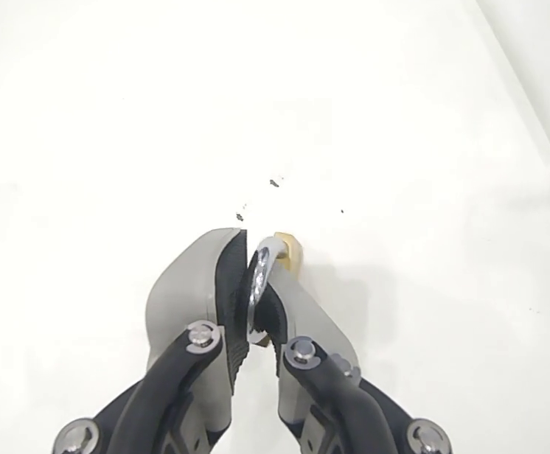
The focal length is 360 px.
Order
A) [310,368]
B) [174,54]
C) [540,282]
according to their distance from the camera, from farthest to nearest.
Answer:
[174,54]
[540,282]
[310,368]

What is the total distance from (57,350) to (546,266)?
0.246m

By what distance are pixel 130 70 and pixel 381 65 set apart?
12.7 cm

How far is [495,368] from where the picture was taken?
15.7cm

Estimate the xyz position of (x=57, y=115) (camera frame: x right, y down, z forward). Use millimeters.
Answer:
(-118, -61, 191)

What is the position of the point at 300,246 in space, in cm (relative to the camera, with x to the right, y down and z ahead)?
(1.2, 1.0, 17.1)

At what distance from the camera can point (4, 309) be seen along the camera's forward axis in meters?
0.182

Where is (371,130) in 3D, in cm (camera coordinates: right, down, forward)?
(4.5, -4.5, 17.4)

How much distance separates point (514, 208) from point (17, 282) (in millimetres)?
255

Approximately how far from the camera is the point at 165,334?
84 mm

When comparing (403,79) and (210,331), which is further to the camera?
(403,79)

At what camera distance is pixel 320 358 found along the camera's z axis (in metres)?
0.077

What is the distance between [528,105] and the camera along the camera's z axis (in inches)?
6.61

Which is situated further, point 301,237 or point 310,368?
point 301,237

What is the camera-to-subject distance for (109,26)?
0.193 metres

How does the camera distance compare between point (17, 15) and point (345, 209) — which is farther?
point (17, 15)

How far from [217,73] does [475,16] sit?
12.5 centimetres

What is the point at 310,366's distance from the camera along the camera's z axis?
7.6 centimetres

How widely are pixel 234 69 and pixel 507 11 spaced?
13.2cm

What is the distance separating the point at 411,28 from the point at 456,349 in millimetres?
153

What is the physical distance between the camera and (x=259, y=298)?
0.097 m

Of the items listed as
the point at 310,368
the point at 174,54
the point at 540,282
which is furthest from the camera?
the point at 174,54

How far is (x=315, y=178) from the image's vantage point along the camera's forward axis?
17.4cm
